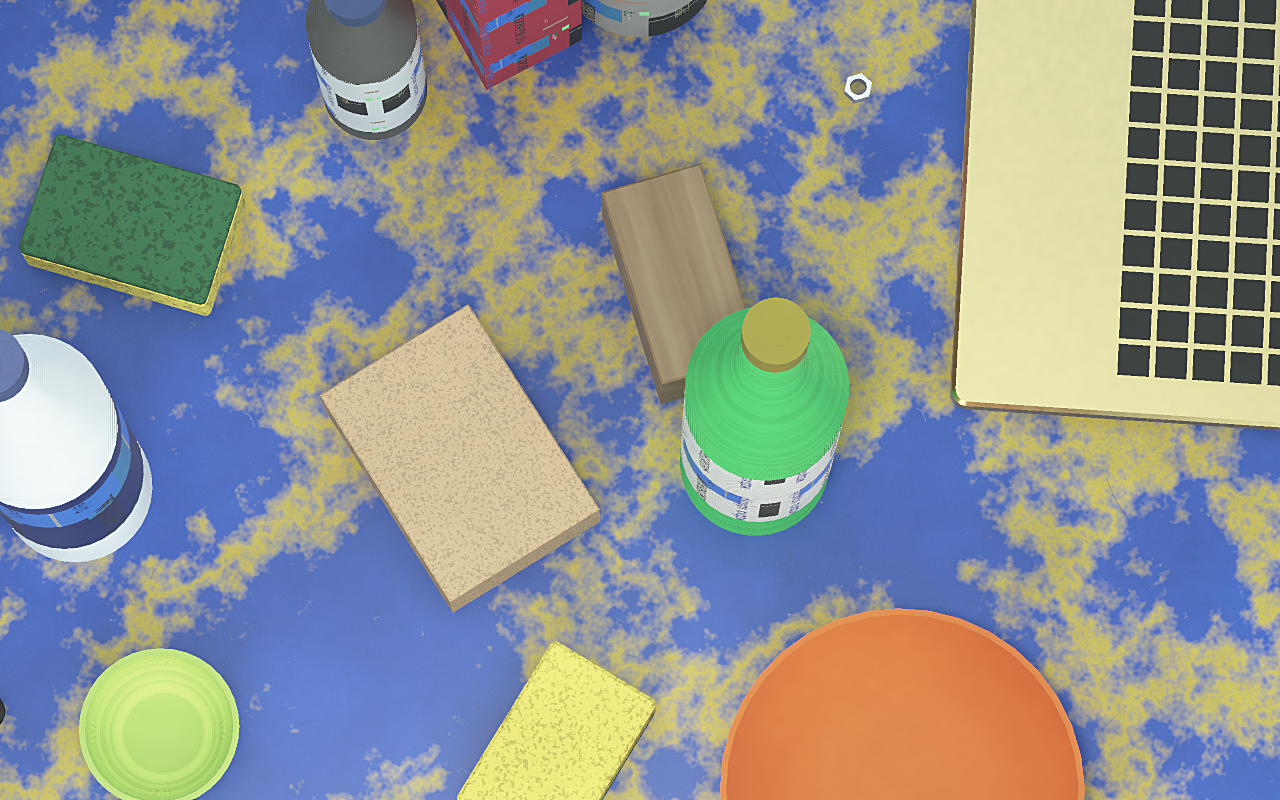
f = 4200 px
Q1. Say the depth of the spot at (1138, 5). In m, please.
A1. 2.16 m

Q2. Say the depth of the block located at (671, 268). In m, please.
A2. 2.10 m

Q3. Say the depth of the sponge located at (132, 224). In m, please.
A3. 2.12 m

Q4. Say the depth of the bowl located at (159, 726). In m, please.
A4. 2.09 m

